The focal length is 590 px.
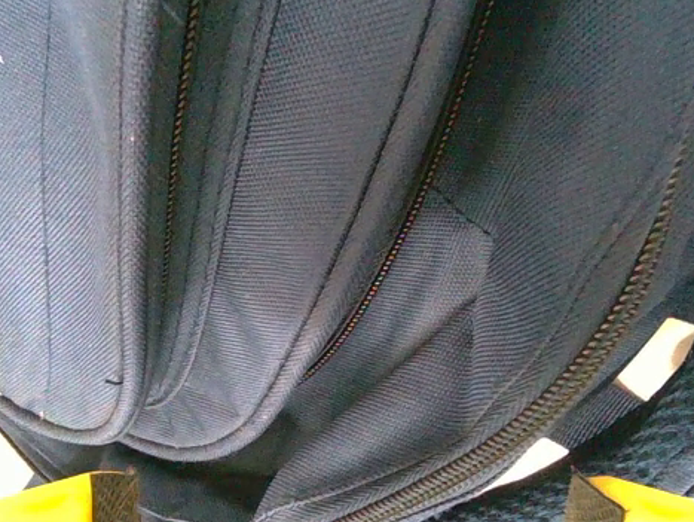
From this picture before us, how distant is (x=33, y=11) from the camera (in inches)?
4.36

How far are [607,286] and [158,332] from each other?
93mm

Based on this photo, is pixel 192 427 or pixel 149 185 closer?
pixel 149 185

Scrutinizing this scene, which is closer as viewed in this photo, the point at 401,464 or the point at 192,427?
the point at 401,464

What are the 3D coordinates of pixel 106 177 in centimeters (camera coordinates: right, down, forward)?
(-4.5, -1.6, 11.1)

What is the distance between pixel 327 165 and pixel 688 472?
0.09 meters

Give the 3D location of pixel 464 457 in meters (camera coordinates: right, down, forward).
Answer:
(0.022, 0.037, 0.108)

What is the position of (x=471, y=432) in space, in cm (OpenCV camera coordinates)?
(2.3, 3.2, 10.8)

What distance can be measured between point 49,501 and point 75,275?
6.3 cm

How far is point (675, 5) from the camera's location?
0.260 feet

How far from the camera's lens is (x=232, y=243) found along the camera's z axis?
0.12 m

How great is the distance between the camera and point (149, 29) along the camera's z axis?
91 millimetres

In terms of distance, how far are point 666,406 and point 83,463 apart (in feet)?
0.59

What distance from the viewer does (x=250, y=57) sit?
0.10m

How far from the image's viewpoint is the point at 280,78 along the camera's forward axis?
0.329ft

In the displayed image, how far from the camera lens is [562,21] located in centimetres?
9.1

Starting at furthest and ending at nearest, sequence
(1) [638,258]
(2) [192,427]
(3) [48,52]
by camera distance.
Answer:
1. (2) [192,427]
2. (3) [48,52]
3. (1) [638,258]

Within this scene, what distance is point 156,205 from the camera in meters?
0.11

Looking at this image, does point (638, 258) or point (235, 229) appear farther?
point (235, 229)

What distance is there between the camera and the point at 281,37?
0.317 feet

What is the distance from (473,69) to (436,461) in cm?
7.4

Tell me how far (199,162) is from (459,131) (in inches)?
1.95

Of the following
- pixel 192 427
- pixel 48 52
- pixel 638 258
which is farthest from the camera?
pixel 192 427
